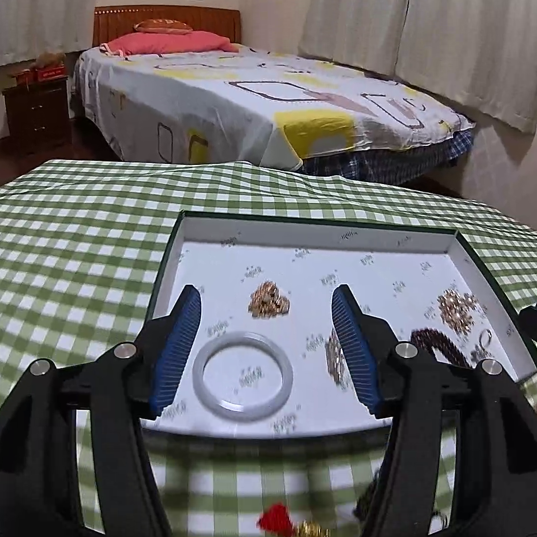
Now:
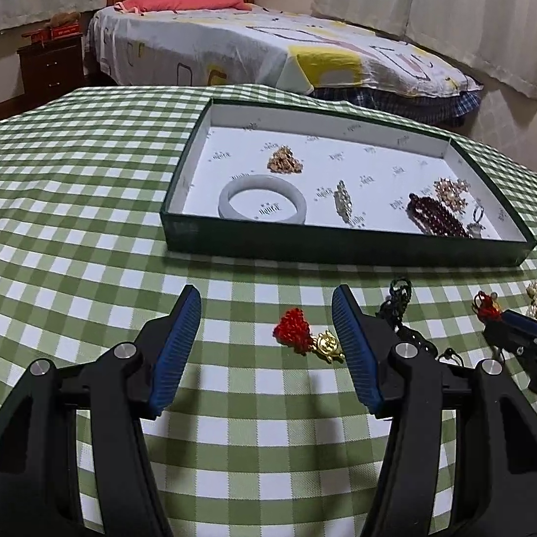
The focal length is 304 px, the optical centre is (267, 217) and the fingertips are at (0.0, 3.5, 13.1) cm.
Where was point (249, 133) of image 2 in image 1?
[228, 250]
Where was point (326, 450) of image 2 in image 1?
out of view
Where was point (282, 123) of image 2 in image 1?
[266, 237]
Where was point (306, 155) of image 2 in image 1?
[293, 283]
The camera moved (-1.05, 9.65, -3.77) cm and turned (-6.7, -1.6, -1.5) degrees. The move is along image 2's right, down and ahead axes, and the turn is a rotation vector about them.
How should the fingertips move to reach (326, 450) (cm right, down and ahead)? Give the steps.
In image 1: out of view, so can't triangulate
Depth ~ 11.3 cm
Right of the camera ~ 2.9 cm
Down from the camera ~ 11.3 cm
From the fingertips = (right, down, depth) - fingertips = (2.9, 11.3, 11.3) - (0.0, 3.5, 13.1) = (2.9, 7.8, -1.8) cm
Between the fingers? no
